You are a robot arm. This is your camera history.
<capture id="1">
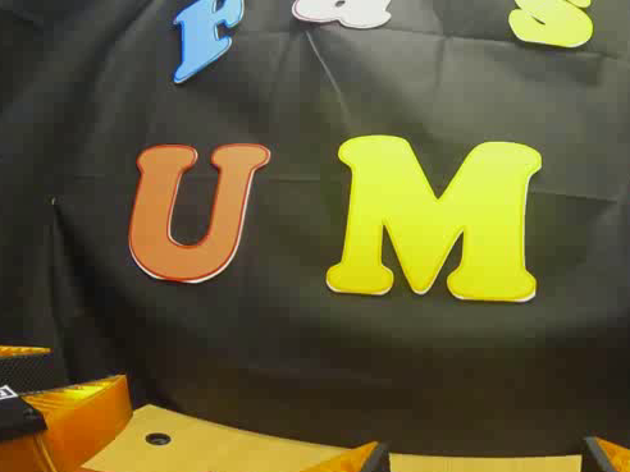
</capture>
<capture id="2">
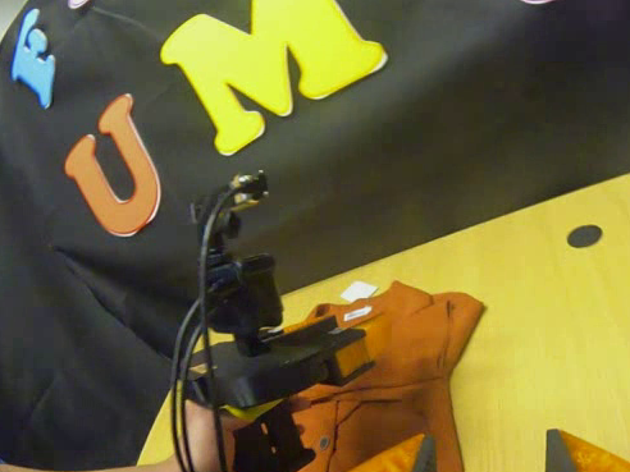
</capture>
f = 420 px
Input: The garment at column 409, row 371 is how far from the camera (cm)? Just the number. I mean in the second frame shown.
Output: 48.2
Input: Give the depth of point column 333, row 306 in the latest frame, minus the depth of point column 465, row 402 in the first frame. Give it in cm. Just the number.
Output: 12.5
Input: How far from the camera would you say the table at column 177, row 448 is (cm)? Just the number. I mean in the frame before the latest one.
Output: 68.4
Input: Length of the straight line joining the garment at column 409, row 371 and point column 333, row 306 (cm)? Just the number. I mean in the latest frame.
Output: 28.9
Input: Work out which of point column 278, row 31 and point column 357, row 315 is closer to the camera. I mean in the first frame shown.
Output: point column 357, row 315
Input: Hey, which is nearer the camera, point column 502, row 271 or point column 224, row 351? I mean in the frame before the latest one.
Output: point column 502, row 271
